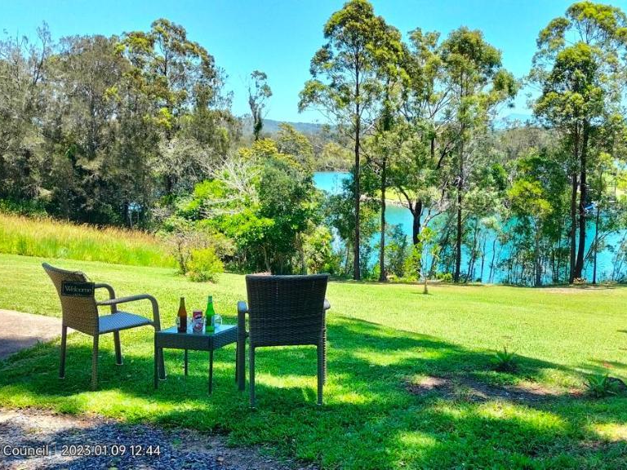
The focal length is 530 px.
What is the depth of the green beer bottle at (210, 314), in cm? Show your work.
Endpoints: (210, 295), (210, 333)
True size ≈ 29.2 cm
Size in the image = 333 - 295 = 38 px
Depth = focal length × true size / size in the image = 530 × 29.2 / 38 = 407.3 cm
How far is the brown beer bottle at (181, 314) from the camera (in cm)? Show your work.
Endpoints: (182, 296), (182, 333)
True size ≈ 27.4 cm
Size in the image = 333 - 296 = 37 px
Depth = focal length × true size / size in the image = 530 × 27.4 / 37 = 392.5 cm
